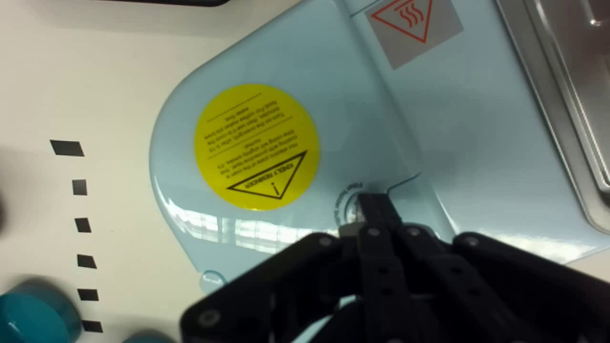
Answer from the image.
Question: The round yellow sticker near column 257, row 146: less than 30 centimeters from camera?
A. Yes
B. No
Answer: A. Yes

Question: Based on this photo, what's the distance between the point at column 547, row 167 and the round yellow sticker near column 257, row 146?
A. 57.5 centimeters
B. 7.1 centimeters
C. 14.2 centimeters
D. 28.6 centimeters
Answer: C. 14.2 centimeters

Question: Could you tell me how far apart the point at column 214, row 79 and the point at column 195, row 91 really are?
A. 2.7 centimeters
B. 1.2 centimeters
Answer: B. 1.2 centimeters

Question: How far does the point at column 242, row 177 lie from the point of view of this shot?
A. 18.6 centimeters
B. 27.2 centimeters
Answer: A. 18.6 centimeters

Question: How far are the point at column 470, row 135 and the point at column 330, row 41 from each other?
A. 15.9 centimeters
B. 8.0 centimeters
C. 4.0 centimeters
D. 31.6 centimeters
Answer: B. 8.0 centimeters

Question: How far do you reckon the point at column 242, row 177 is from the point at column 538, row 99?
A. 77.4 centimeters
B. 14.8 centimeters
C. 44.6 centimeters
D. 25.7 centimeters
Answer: B. 14.8 centimeters

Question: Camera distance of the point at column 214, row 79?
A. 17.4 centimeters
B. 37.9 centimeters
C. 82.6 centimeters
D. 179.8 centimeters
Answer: A. 17.4 centimeters

